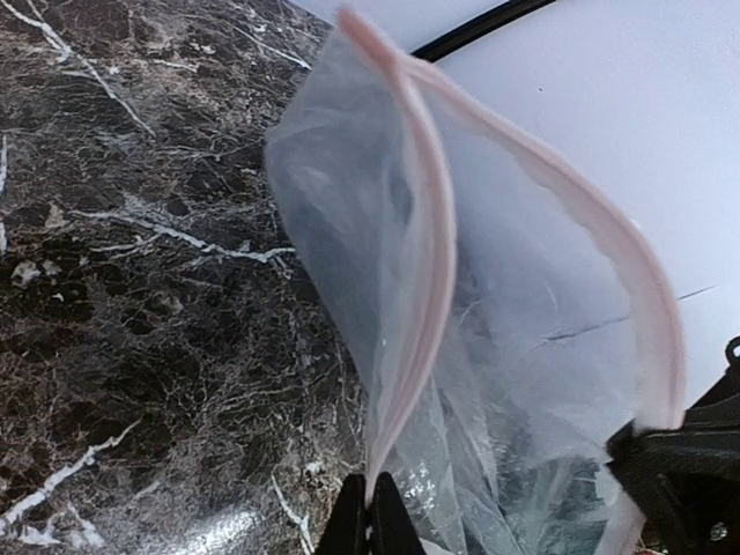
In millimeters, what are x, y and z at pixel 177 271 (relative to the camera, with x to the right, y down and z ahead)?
(-113, -5, 229)

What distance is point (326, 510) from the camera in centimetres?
25.8

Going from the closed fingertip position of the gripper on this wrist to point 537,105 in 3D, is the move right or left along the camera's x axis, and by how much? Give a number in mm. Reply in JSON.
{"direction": "right", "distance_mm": 318}

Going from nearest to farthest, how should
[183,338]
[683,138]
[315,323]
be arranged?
[183,338]
[315,323]
[683,138]

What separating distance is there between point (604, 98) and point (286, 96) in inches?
21.42

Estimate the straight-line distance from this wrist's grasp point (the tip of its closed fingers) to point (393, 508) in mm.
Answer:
21

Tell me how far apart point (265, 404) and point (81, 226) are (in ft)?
0.529

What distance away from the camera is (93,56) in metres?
0.205

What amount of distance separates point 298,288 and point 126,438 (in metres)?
0.175

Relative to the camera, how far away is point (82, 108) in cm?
19.5

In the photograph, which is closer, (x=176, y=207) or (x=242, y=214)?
(x=176, y=207)

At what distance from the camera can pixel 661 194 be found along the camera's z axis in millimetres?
515

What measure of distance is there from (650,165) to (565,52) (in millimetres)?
255

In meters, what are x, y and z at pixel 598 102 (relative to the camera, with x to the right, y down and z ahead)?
(0.415, -0.308, 0.558)

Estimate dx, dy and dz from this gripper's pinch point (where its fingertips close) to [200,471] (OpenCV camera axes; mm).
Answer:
(-94, 56, 105)

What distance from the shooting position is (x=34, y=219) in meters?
0.160

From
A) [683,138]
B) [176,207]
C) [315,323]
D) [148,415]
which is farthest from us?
[683,138]

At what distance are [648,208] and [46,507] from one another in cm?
77.8

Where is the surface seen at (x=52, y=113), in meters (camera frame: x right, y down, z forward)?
(-0.188, -0.101, 0.177)

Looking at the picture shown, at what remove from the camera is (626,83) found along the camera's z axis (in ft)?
1.716

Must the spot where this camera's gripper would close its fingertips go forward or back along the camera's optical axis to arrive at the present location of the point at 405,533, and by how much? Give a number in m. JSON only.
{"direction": "back", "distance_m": 0.028}

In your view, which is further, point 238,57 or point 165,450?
point 238,57

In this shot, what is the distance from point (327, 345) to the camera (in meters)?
0.318

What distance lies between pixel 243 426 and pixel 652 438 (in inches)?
8.69

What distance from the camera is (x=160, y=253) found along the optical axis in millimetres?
222

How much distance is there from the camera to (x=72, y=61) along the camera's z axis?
191 mm

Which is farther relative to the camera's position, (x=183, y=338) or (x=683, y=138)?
(x=683, y=138)
